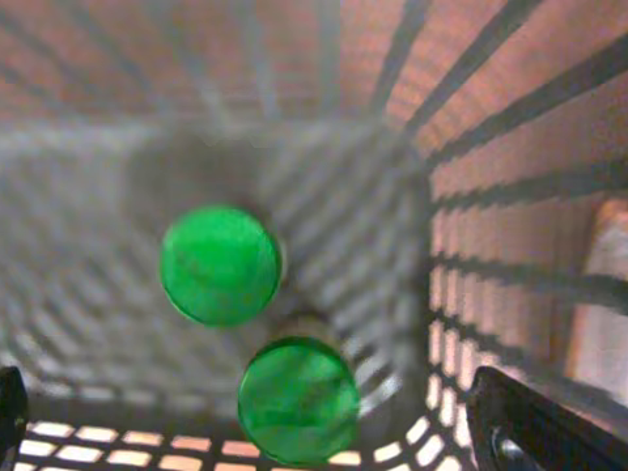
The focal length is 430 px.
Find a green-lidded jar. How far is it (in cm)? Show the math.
Position in the image: (220, 250)
Edges: (175, 222), (263, 309)
Apparent size = sqrt((263 - 175)**2 + (309 - 222)**2) = 124 px
True size ~ 6.7 cm
Distance = focal length * true size / apparent size = 430 * 6.7 / 124 = 23.2 cm
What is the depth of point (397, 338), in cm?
29.9
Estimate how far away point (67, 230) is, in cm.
34.1
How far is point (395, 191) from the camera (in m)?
0.298
